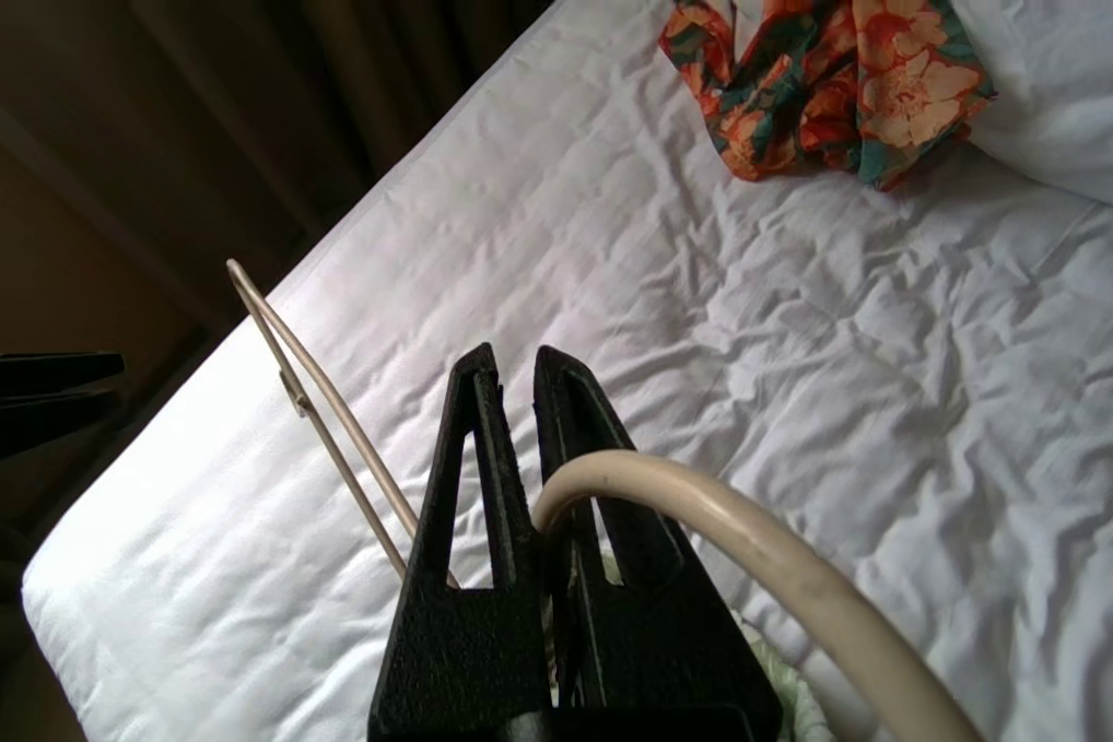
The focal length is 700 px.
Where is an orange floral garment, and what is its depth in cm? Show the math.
Location: (854, 85)
Opposite edges: (693, 95), (994, 95)
Apparent size = 994 - 693 = 301 px
Physical size ~ 29.9 cm
Depth = focal length * physical size / apparent size = 700 * 29.9 / 301 = 69.5 cm
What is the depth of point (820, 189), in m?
0.741
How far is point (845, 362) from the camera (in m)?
0.655
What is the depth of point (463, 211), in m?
0.865
